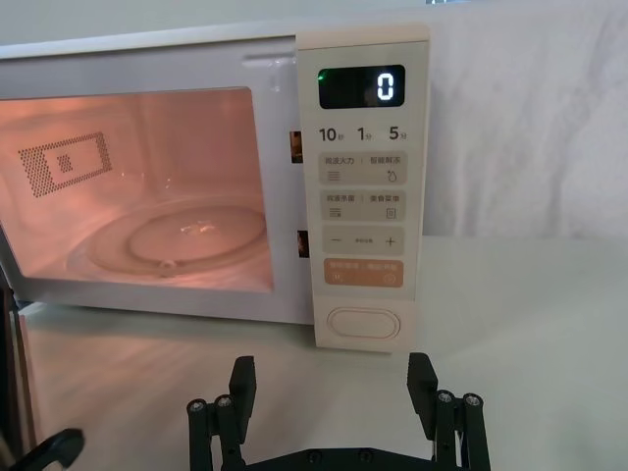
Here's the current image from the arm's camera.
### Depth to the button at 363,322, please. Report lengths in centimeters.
30.7 cm.

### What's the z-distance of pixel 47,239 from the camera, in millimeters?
405 mm.

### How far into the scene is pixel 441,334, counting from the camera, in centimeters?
35.5 cm.

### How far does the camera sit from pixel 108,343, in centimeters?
36.4 cm.

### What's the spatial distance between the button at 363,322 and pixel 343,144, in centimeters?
14.0 cm.

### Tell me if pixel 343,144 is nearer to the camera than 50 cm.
Yes.

